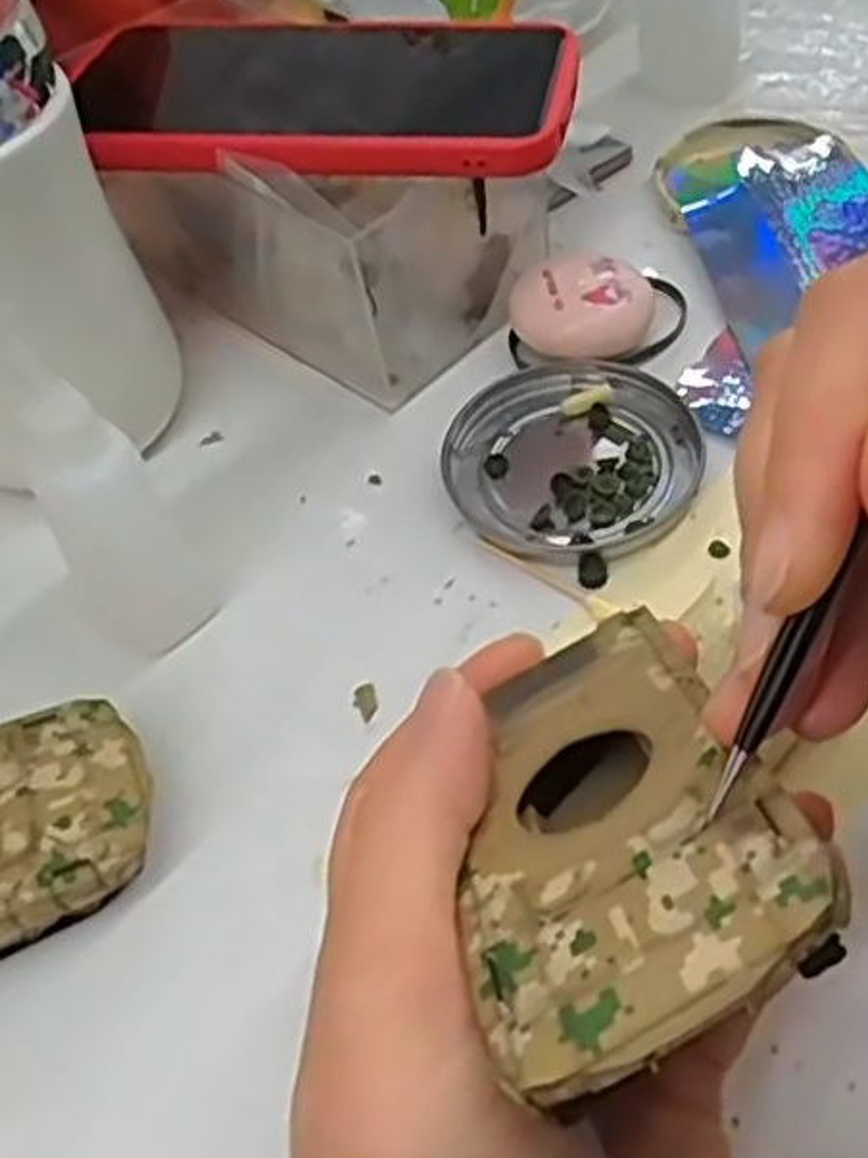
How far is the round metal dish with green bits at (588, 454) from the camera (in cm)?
35.6
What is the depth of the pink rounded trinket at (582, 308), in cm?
39.2
